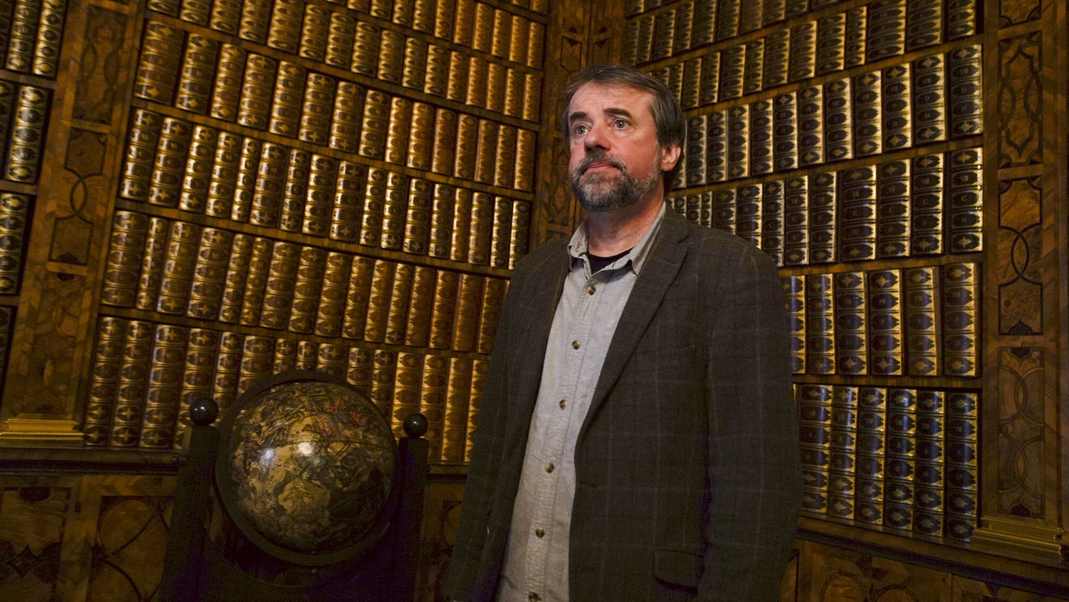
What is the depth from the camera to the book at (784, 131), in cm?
324.4
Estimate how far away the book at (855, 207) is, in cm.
293.8
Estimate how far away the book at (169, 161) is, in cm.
312.9
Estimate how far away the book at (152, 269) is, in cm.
307.4
